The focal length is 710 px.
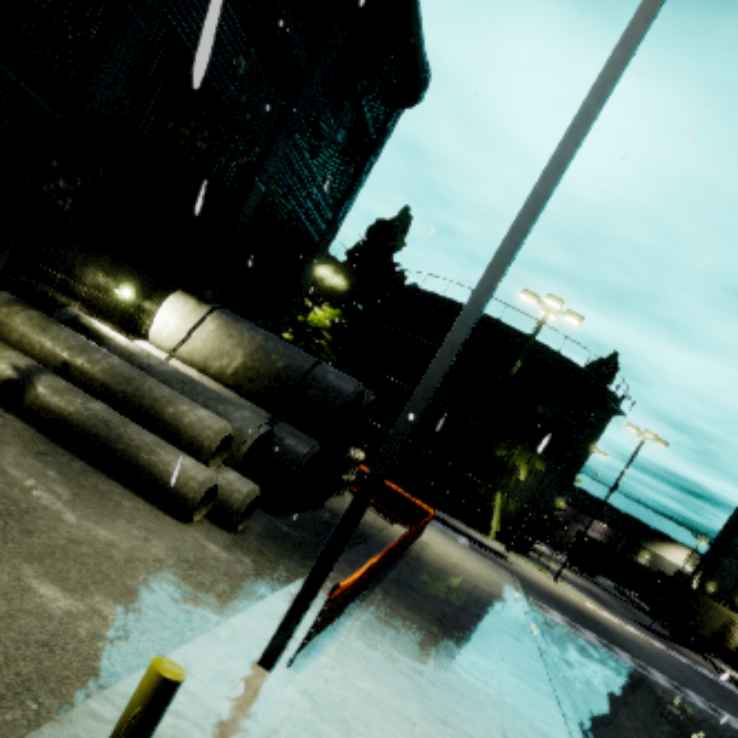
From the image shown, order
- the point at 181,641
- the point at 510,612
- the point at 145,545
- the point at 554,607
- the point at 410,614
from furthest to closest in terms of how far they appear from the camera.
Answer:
the point at 554,607 > the point at 510,612 > the point at 410,614 > the point at 145,545 > the point at 181,641

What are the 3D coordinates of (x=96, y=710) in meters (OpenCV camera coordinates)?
(-2.03, 2.56, 4.81)

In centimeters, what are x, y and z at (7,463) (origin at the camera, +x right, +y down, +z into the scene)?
(-515, 133, 944)

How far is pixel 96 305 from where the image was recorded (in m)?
17.5

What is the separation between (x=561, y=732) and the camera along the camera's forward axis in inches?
449

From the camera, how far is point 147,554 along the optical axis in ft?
29.7

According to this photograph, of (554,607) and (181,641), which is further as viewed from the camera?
(554,607)

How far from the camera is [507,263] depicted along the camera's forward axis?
7.54 metres

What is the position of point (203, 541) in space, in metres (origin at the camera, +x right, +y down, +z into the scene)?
(-2.71, 2.83, 11.11)

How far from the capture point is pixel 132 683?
5.45 m

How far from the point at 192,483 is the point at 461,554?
1905cm

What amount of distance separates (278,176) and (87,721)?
2066 centimetres

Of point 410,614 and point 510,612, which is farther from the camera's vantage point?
point 510,612

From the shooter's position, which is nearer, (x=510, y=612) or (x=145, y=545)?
(x=145, y=545)

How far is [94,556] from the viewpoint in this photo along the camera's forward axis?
797cm

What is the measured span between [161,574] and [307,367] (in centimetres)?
962

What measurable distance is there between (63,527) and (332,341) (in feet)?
135

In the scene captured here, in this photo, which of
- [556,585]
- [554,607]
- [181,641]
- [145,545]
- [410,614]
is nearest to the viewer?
[181,641]

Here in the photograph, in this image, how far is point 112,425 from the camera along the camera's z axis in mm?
11856

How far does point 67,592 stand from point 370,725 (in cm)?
357

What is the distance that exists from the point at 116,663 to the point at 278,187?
19.8m

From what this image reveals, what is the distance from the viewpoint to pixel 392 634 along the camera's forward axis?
11.4 m

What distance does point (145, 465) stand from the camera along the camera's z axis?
11.5 meters
